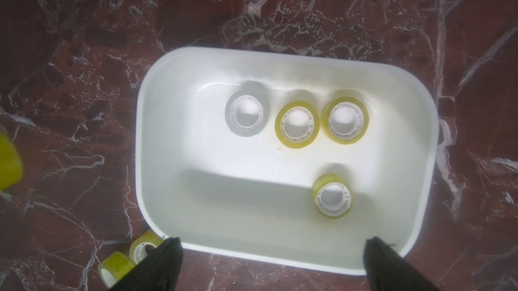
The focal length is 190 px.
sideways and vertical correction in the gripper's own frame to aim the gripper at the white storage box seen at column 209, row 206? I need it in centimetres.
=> Left 7.4 centimetres, down 8.2 centimetres
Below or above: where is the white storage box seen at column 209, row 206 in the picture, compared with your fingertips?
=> Above
